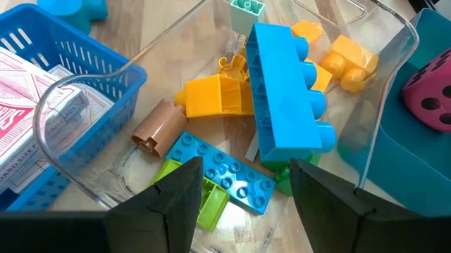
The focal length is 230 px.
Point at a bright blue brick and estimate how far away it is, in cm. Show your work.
Location: (248, 185)
Opposite edges: (173, 145), (268, 199)
Span in pixels = sqrt((268 - 173)**2 + (199 - 145)**2) = 109 px
Actual span ~ 9.5 cm
Depth = focal length * actual span / span in pixels = 230 * 9.5 / 109 = 20.0 cm
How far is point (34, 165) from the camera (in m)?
0.160
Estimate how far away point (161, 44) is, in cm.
26.3
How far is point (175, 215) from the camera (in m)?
0.067
